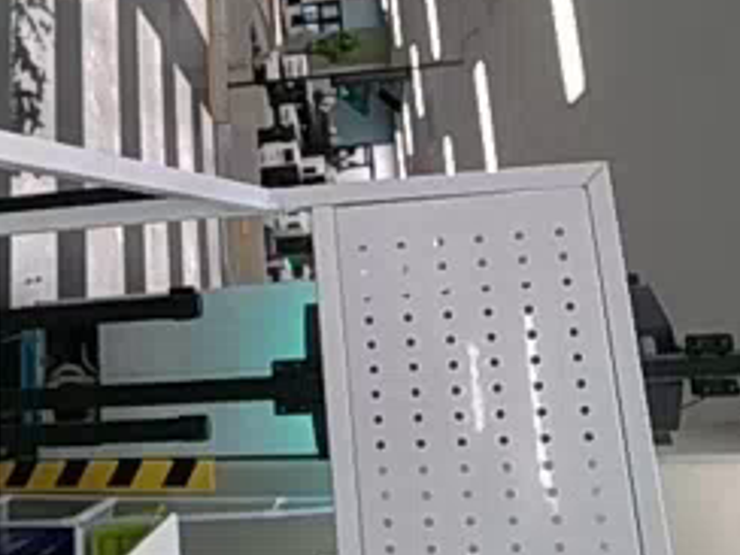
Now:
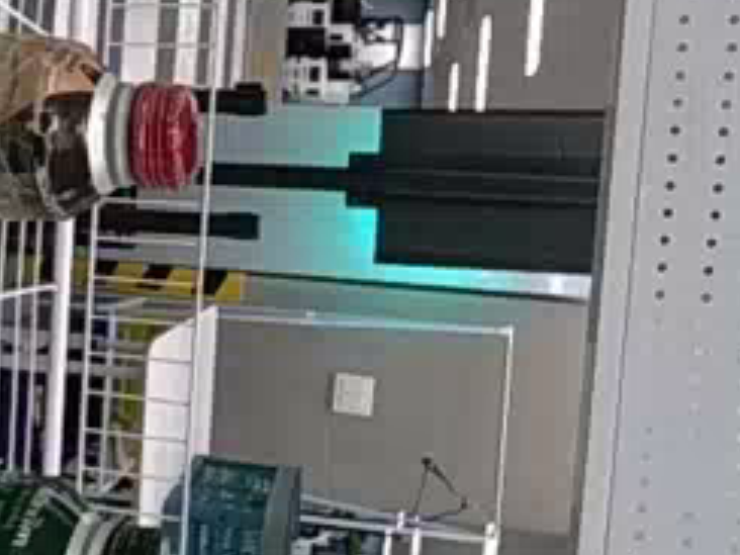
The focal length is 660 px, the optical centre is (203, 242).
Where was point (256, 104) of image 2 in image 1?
[190, 307]
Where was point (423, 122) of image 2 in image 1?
hidden
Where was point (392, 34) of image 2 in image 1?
[363, 158]
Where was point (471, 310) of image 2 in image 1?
hidden
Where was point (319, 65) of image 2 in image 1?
hidden
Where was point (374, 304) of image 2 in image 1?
hidden
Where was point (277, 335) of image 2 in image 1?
[254, 522]
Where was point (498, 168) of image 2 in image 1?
hidden
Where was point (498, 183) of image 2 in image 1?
hidden
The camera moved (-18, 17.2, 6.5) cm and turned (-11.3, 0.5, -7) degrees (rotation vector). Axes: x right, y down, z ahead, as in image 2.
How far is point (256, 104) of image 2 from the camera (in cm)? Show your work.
Match in image 1: (190, 307)
Lens distortion: small
Without the rotation = (190, 307) rotated by (11.3, -0.5, 7) degrees = (184, 174)
Shift in x = 184 - 256 = -72 px
Pixels from centre = 184 - 203 = -19 px
Depth = (focal length · move right - pixels from centre · move ahead) / shift = (660 · (-18) - (-19) · 6.5) / (-72) = (-11880 - (-123.5)) / (-72) = -11756.5 / (-72) = 163.3 cm
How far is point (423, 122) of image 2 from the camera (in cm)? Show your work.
Match in image 1: hidden, so can't triangulate
Depth by eye ≈ 139.8 cm
